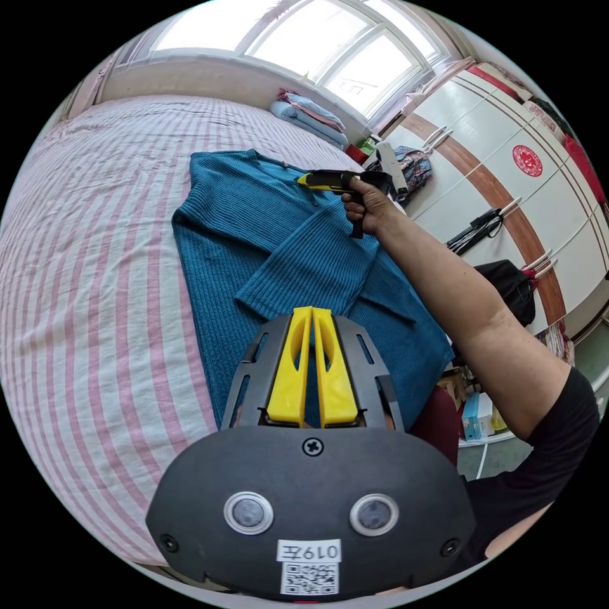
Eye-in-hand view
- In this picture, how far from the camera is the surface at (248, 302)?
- approximately 23.6 centimeters
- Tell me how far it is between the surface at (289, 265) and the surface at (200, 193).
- approximately 21.6 centimeters
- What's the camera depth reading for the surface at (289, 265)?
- approximately 30.3 centimeters
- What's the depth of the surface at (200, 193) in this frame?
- approximately 24.7 centimeters
